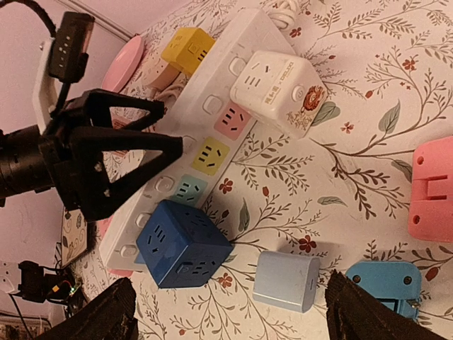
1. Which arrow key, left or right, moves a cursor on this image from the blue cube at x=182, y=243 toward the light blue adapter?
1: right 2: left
1
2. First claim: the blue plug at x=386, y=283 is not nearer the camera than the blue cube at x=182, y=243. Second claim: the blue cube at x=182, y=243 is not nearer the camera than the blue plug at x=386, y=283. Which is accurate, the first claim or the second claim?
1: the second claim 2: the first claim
1
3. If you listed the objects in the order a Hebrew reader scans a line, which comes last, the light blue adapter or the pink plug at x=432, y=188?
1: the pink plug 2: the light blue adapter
2
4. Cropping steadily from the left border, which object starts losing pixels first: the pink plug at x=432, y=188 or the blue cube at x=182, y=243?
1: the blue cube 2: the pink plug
1
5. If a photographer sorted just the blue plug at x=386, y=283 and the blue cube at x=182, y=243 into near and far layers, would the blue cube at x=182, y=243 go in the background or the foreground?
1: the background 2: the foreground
1
